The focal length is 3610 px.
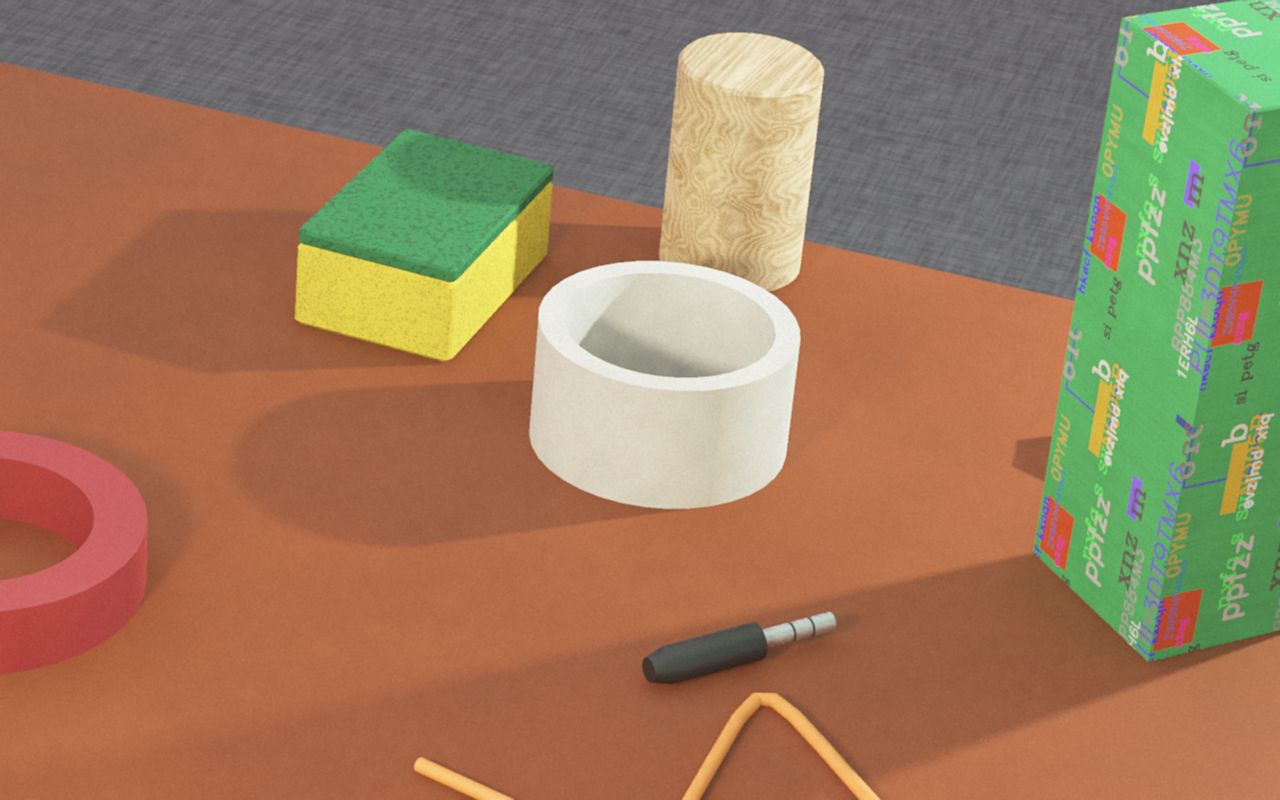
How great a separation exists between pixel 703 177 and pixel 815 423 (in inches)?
4.59

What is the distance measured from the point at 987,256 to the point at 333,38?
2.002 feet

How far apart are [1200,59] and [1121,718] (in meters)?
0.216

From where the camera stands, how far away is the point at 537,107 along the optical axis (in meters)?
2.953

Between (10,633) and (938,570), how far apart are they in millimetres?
320

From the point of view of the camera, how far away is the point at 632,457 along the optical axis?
125.5 cm

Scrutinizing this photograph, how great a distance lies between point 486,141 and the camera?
289.1 cm

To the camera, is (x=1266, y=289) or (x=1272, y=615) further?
(x=1272, y=615)

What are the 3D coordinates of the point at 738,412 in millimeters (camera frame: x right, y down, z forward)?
(34, 4, 1253)

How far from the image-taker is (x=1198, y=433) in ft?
3.813

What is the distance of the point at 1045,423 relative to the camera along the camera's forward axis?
1.339 meters

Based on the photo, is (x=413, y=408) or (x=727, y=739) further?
(x=413, y=408)

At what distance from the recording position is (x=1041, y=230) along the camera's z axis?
283.9cm

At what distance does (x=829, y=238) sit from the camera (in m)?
2.797

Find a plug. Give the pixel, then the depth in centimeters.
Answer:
(727,648), 117.3 centimeters

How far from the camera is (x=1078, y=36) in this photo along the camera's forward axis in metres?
3.169

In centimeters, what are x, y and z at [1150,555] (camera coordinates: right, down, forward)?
(16.9, 5.1, 119.4)

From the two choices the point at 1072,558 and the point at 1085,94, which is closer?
the point at 1072,558

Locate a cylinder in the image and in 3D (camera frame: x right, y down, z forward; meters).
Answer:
(741, 157), at (0.039, -0.092, 1.372)
